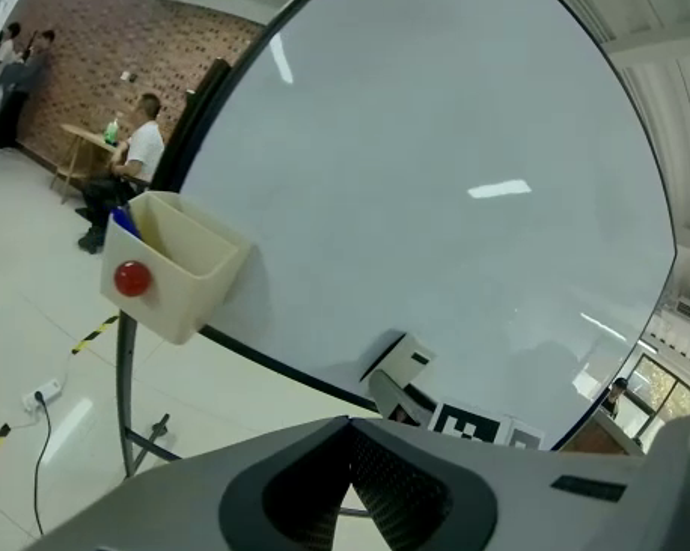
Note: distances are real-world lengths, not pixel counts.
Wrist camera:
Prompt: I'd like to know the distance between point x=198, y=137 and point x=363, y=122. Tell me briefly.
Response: approx 20.7 centimeters

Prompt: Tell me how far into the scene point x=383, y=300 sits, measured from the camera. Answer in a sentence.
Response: The camera is 31.0 centimeters from point x=383, y=300.

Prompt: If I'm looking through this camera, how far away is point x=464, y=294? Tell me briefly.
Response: About 31.4 centimeters from the camera.

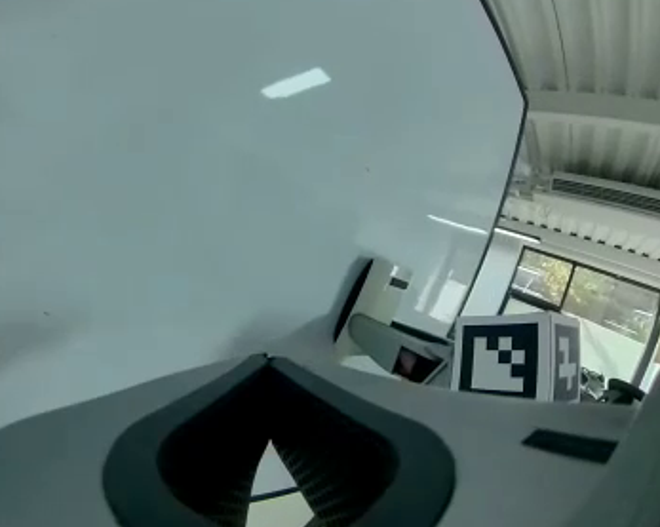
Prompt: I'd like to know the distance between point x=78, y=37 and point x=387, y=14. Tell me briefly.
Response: approx 31.3 centimeters

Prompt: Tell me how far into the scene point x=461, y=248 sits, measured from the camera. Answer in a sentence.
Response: The camera is 52.9 centimeters from point x=461, y=248.

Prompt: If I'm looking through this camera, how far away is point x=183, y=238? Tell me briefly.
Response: About 21.6 centimeters from the camera.

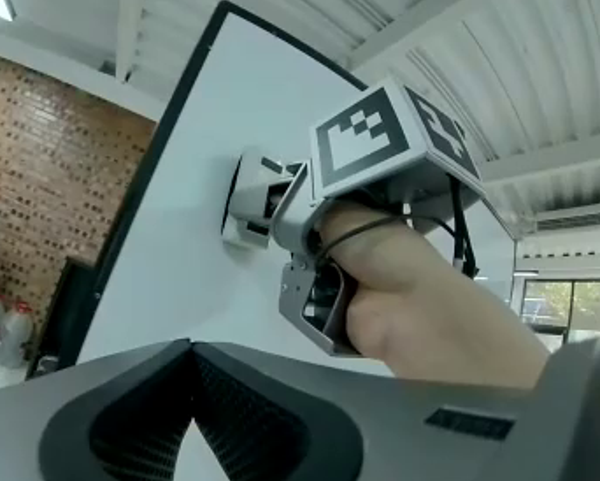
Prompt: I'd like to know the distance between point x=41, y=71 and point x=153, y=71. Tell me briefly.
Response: approx 117.3 centimeters

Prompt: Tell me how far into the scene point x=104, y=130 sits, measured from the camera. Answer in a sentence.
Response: The camera is 184.1 centimeters from point x=104, y=130.

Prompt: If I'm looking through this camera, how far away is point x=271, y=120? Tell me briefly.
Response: About 36.2 centimeters from the camera.

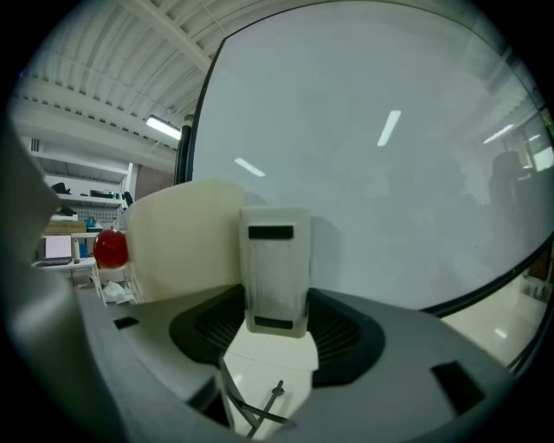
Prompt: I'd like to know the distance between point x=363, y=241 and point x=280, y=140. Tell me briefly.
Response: approx 15.0 centimeters

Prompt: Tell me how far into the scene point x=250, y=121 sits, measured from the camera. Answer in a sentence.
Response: The camera is 16.9 centimeters from point x=250, y=121.

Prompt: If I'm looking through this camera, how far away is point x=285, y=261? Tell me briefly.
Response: About 8.5 centimeters from the camera.

